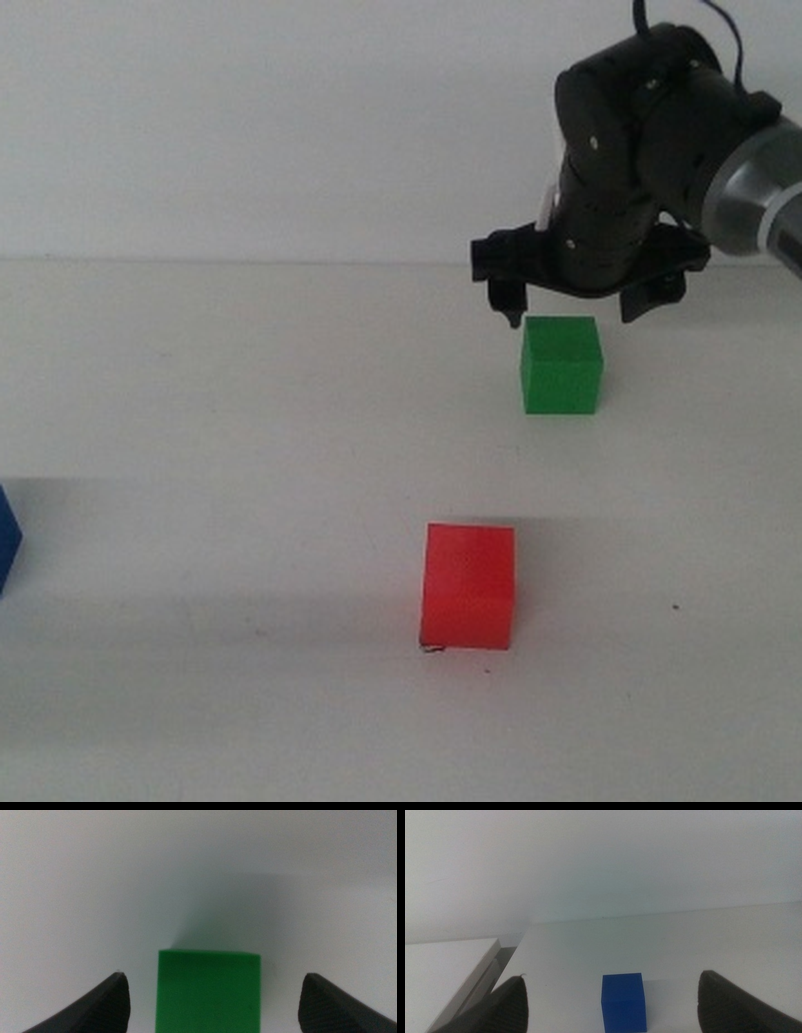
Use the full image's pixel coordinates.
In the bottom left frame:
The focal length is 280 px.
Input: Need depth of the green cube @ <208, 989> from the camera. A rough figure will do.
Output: 14 cm.
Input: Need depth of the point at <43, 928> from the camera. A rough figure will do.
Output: 17 cm.
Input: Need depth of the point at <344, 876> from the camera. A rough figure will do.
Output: 18 cm.
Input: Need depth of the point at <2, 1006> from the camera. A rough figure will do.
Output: 17 cm.
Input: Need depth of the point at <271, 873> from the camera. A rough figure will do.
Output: 18 cm.
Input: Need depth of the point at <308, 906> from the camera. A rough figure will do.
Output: 18 cm.
